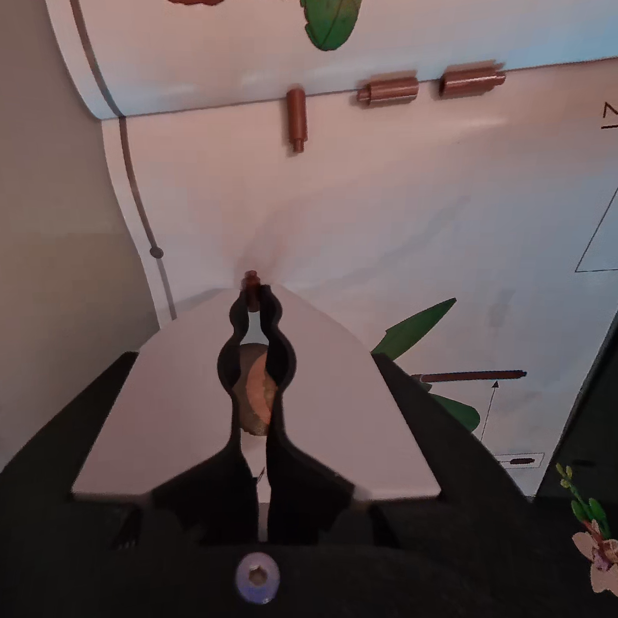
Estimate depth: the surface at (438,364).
166 millimeters

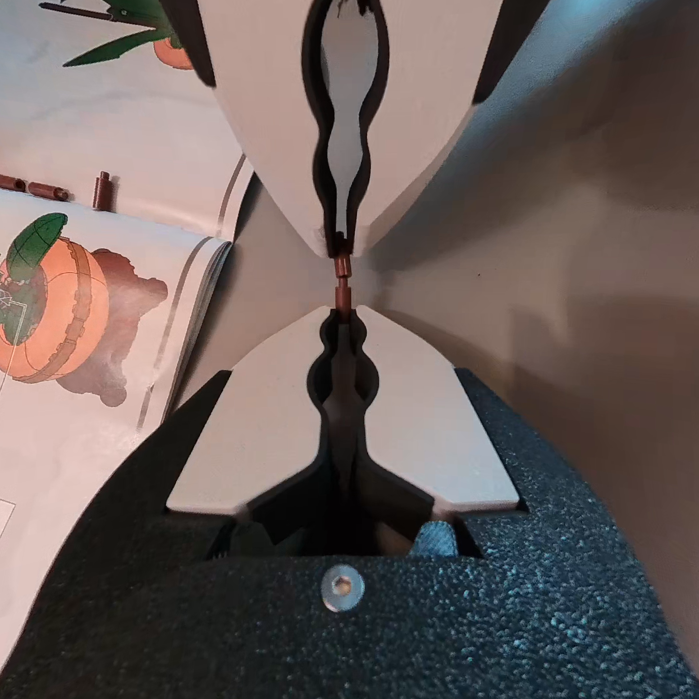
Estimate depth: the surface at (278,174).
94 millimeters

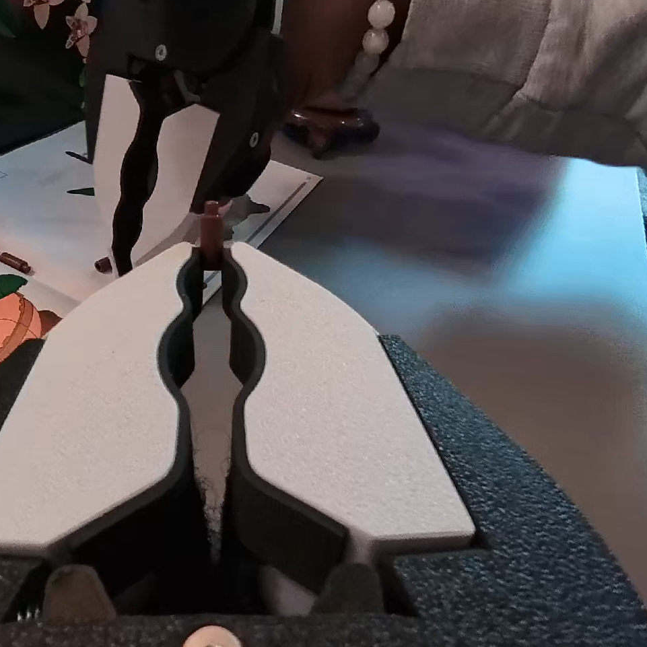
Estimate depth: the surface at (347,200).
356 millimeters

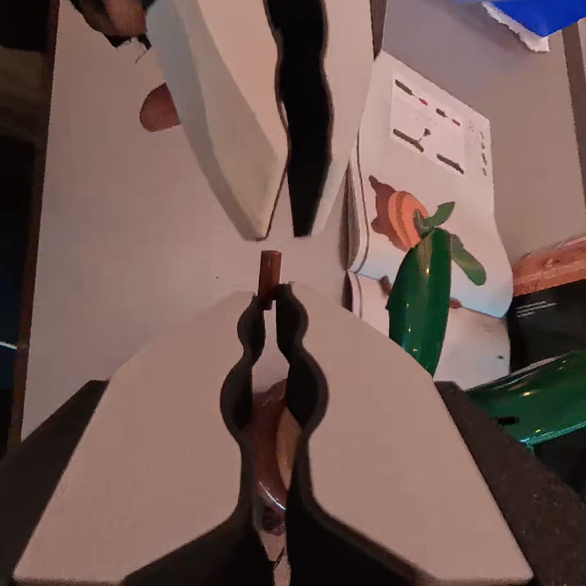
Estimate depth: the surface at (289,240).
341 millimeters

